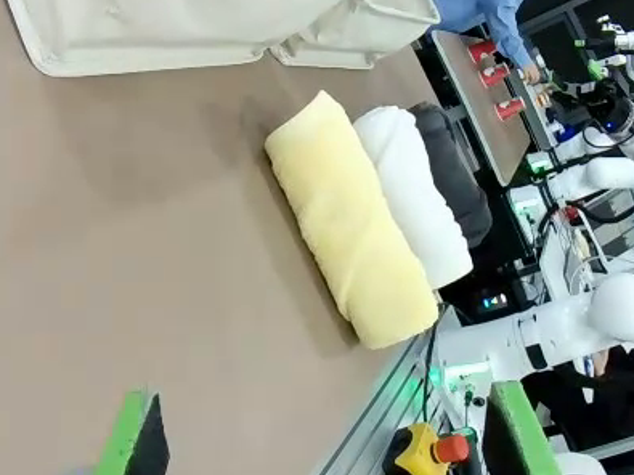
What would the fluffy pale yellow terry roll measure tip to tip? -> ~20.7cm
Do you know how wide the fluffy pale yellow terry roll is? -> ~7.5cm
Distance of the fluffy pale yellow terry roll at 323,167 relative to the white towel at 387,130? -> ~17.0cm
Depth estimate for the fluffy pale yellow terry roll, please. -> ~47.6cm
